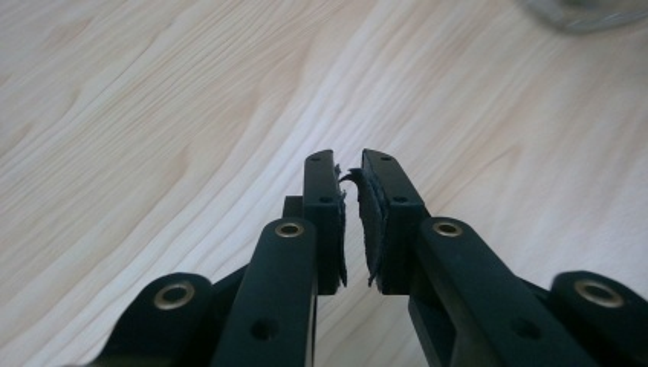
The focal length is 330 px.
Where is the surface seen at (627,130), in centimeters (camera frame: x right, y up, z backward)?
(14.0, 2.4, -15.1)

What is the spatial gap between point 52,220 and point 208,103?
3.85 inches

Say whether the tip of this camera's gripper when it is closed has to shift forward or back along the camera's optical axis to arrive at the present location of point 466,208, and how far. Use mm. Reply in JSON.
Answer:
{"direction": "forward", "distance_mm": 32}

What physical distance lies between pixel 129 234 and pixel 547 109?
213mm

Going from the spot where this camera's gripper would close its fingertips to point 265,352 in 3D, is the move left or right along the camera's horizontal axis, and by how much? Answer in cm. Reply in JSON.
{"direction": "left", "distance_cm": 1.9}

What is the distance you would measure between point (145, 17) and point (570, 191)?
0.912ft

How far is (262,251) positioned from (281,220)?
1.2 centimetres

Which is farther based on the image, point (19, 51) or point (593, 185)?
point (19, 51)

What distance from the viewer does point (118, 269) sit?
5.85 inches

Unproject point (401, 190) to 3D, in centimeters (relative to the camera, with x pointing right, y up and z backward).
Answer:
(2.1, -0.2, -8.8)

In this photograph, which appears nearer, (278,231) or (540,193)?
(278,231)

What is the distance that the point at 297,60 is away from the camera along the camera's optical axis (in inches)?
7.70

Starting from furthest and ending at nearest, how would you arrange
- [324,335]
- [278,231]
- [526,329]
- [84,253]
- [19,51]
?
[19,51] → [84,253] → [324,335] → [278,231] → [526,329]

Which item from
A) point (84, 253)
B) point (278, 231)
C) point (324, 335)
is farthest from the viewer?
point (84, 253)

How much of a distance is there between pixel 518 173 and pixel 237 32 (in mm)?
184

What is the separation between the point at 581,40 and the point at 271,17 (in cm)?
18.3

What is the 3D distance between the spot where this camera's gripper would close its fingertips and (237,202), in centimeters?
6.9

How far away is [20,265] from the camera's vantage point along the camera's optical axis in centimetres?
15.5

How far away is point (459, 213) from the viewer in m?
0.144

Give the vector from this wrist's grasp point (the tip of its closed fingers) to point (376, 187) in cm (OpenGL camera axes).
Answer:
(0.5, 0.5, 1.8)

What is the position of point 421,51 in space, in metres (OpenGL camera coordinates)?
(0.057, 0.076, -0.189)

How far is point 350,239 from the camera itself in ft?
0.457

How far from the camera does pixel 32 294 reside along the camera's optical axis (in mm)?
147

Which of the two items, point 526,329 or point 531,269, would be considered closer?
point 526,329

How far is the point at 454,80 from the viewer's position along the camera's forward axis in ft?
0.582

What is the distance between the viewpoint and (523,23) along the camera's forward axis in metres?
0.191

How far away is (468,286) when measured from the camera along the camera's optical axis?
2.33 inches
